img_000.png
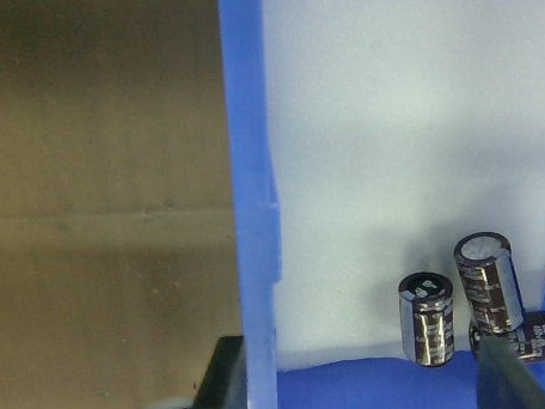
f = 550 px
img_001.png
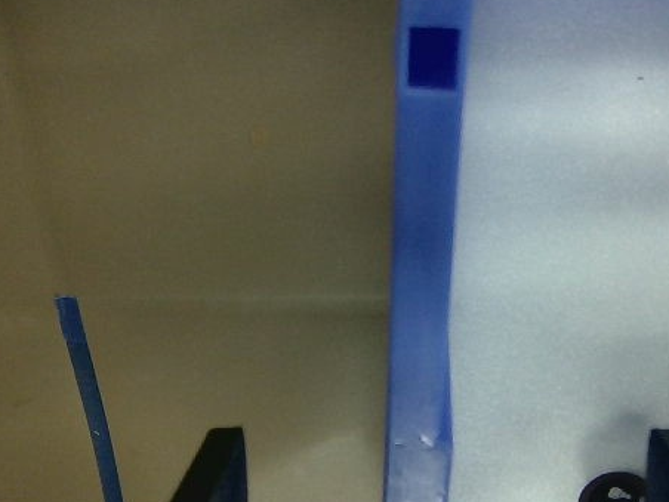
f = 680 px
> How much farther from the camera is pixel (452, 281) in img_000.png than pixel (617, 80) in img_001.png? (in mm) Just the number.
118
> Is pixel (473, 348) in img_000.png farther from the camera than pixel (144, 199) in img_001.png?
Yes
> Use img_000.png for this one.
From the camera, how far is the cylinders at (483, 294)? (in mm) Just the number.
312
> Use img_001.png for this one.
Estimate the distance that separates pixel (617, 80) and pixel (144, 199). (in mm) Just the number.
183
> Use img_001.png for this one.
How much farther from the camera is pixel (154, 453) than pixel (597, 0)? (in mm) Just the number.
110
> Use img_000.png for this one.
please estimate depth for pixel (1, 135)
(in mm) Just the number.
290
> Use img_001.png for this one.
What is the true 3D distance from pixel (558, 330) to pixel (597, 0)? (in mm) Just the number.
123
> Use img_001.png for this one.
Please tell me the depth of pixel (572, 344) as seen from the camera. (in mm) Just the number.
266
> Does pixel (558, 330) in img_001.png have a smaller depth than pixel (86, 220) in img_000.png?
Yes
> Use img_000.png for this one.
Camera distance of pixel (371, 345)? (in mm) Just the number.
364
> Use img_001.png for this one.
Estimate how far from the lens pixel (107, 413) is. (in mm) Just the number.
324
